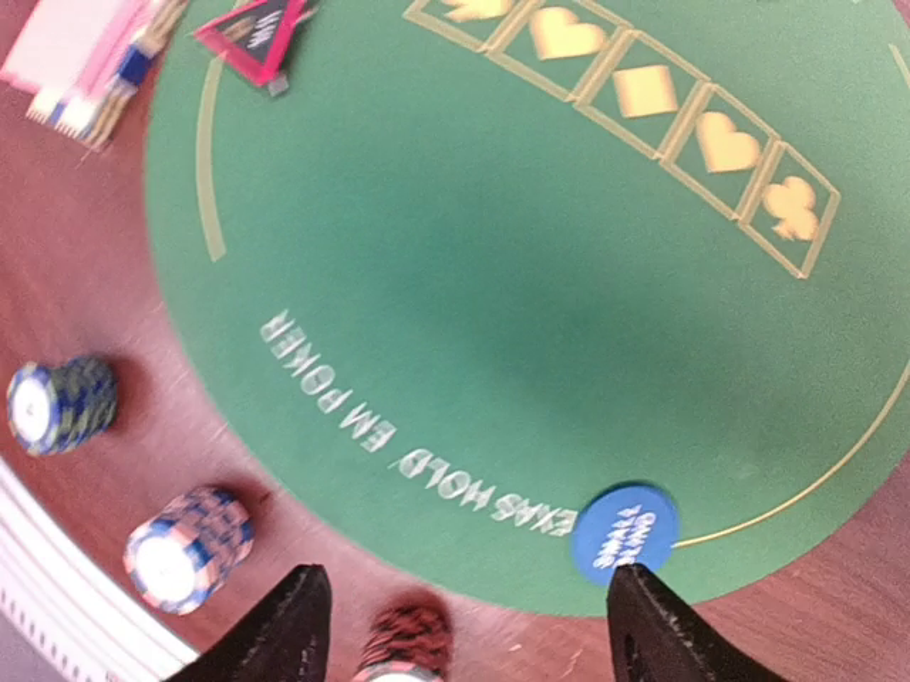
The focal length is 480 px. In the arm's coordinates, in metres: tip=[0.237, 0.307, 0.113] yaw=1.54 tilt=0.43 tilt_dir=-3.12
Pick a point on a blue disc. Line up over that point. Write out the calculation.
Blue disc: pixel (630, 526)
Where the gripper would land: (474, 474)
Error right in the image ≈ 0.067 m
Error up in the image ≈ -0.026 m
Image right, in the arm's axes = (cos(yaw), sin(yaw)) = (cos(1.54), sin(1.54)) = (0.031, 1.000)
Image up, in the arm's axes = (-sin(yaw), cos(yaw)) = (-1.000, 0.031)
Move = error right × image right + error up × image up = 0.067 × (0.031, 1.000) + (-0.026) × (-1.000, 0.031) = (0.028, 0.066) m
New position = tip + move = (0.237, 0.307) + (0.028, 0.066) = (0.265, 0.373) m
Length of the move = √(0.028² + 0.066²) = 0.072 m
Lined up already (within 0.02 m)? 0.072 ≥ 0.02, so no
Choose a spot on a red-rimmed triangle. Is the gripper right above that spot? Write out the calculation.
Red-rimmed triangle: pixel (250, 36)
Where the gripper would land: (474, 474)
Error right in the image ≈ -0.100 m
Error up in the image ≈ 0.199 m
Image right, in the arm's axes = (cos(yaw), sin(yaw)) = (cos(1.54), sin(1.54)) = (0.031, 1.000)
Image up, in the arm's axes = (-sin(yaw), cos(yaw)) = (-1.000, 0.031)
Move = error right × image right + error up × image up = -0.100 × (0.031, 1.000) + 0.199 × (-1.000, 0.031) = (-0.202, -0.094) m
New position = tip + move = (0.237, 0.307) + (-0.202, -0.094) = (0.035, 0.213) m
Length of the move = √((-0.202)² + (-0.094)²) = 0.223 m
Lined up (within 0.02 m)? 0.223 ≥ 0.02, so no
